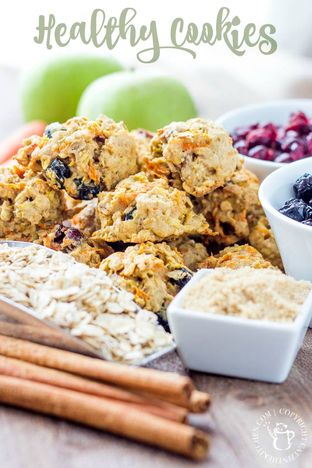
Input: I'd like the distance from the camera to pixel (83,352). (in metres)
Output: 0.335
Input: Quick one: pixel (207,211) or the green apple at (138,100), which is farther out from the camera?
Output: green apple at (138,100)
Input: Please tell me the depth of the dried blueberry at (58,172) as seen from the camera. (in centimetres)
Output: 38.0
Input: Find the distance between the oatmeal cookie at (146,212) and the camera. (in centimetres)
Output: 36.8
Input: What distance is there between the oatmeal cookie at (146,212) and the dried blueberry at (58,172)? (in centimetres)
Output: 5.0
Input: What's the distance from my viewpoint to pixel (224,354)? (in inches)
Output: 13.1
